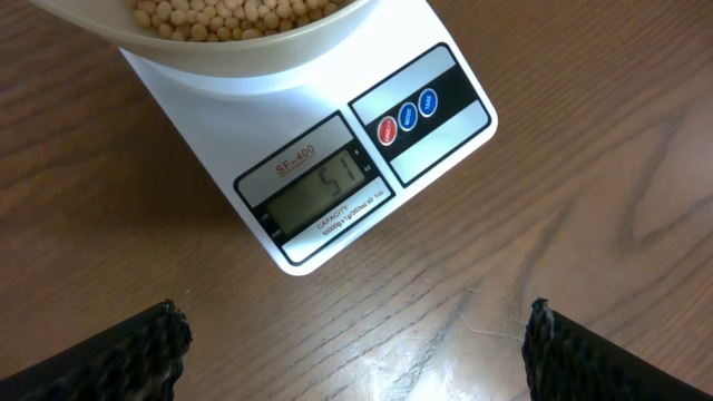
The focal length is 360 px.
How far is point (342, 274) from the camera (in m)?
0.207
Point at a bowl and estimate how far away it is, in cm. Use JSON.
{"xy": [263, 56], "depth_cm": 11.9}
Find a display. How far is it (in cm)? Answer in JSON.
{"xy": [323, 188], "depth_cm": 19.3}
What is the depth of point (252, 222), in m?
0.184
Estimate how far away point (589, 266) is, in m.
0.231
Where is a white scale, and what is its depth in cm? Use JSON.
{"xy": [323, 139], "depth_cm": 19.2}
